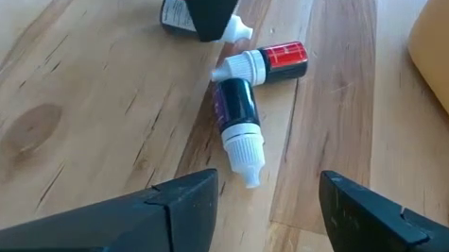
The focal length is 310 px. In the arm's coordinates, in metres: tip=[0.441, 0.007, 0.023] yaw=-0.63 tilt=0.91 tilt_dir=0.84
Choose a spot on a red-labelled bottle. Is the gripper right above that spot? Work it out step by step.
Red-labelled bottle: at (268, 64)
Spot straight below the gripper: (260, 205)
Offset right in the picture ≈ 0.002 m
Offset up in the picture ≈ 0.063 m
Picture right, in the arm's axes = (cos(yaw), sin(yaw)) = (cos(-0.63), sin(-0.63)) = (0.808, -0.589)
Picture up, in the arm's axes = (-sin(yaw), cos(yaw)) = (0.589, 0.808)
Move = offset right × picture right + offset up × picture up = 0.002 × (0.808, -0.589) + 0.063 × (0.589, 0.808) = (0.039, 0.050) m
New position = tip + move = (0.441, 0.007) + (0.039, 0.050) = (0.480, 0.057) m
Distance to move = √(0.039² + 0.050²) = 0.063 m
Lined up (within 0.02 m)? 0.063 ≥ 0.02, so no
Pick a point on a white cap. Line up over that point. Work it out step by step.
White cap: at (241, 135)
Spot straight below the gripper: (260, 205)
Offset right in the picture ≈ -0.011 m
Offset up in the picture ≈ 0.024 m
Picture right, in the arm's axes = (cos(yaw), sin(yaw)) = (cos(-0.63), sin(-0.63)) = (0.808, -0.589)
Picture up, in the arm's axes = (-sin(yaw), cos(yaw)) = (0.589, 0.808)
Move = offset right × picture right + offset up × picture up = -0.011 × (0.808, -0.589) + 0.024 × (0.589, 0.808) = (0.005, 0.026) m
New position = tip + move = (0.441, 0.007) + (0.005, 0.026) = (0.446, 0.033) m
Distance to move = √(0.005² + 0.026²) = 0.026 m
Lined up before moving (within 0.02 m)? 0.026 ≥ 0.02, so no
